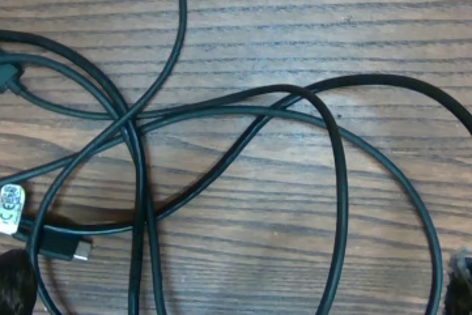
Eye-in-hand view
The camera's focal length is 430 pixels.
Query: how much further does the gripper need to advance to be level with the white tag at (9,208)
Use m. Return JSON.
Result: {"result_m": 0.08}
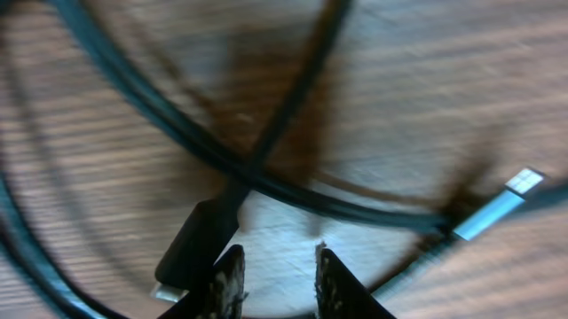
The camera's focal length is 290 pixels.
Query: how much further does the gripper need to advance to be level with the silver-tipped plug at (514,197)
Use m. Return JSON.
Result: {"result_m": 0.01}
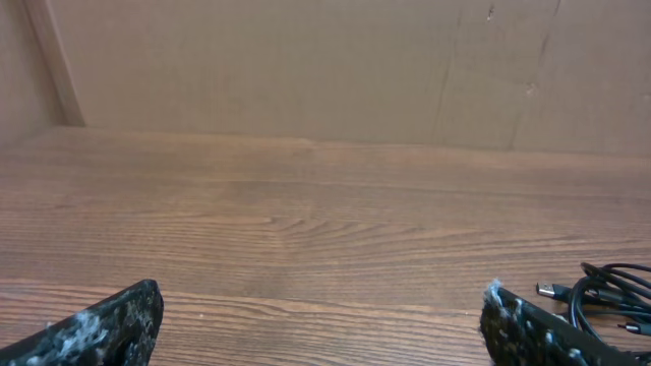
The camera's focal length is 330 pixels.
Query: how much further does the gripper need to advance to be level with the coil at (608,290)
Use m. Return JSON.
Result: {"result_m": 0.14}
